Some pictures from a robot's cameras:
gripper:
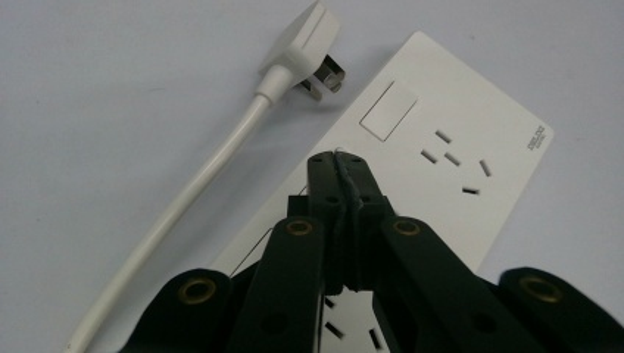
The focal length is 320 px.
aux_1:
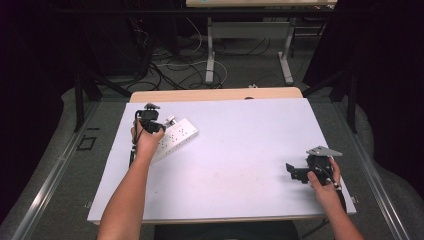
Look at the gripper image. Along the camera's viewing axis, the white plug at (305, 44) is 0.136 meters out.
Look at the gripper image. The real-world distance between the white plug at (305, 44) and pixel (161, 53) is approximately 0.082 meters.
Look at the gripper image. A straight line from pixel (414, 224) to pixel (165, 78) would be 0.146 meters long.
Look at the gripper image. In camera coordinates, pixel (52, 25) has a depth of 0.163 meters.
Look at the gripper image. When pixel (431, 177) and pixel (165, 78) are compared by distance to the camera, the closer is pixel (431, 177).
